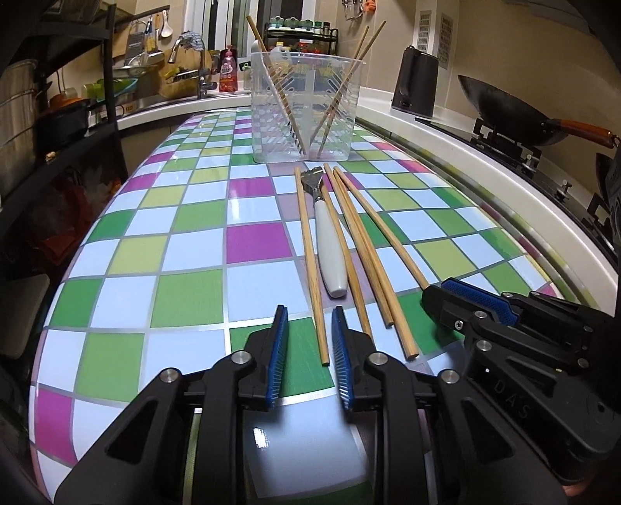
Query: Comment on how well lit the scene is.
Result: The tiled surface is brightly lit, while the shelving on the left is quite dark.
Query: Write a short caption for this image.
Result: Robot grippers over chopsticks on a checkered kitchen counter.
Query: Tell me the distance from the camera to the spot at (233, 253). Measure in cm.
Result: 16.7
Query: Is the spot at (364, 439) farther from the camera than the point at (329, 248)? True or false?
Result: false
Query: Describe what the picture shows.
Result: Black gripper jaws with blue pads reach over a colourful tiled kitchen counter holding wooden chopsticks, a white-handled utensil and a clear plastic basket with more sticks in it, with a stove and wok on the right and a sink behind.
